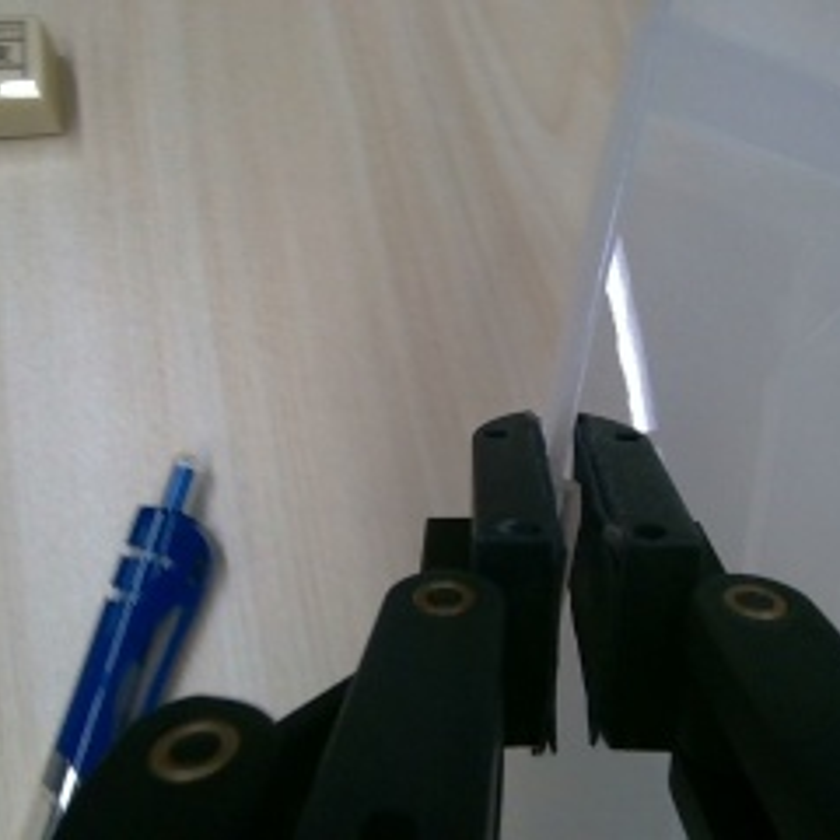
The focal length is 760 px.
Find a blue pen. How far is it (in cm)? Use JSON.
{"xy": [162, 572], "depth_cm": 13.7}
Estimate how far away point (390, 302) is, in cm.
17.0
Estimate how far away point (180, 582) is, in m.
0.138
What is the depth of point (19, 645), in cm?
13.8
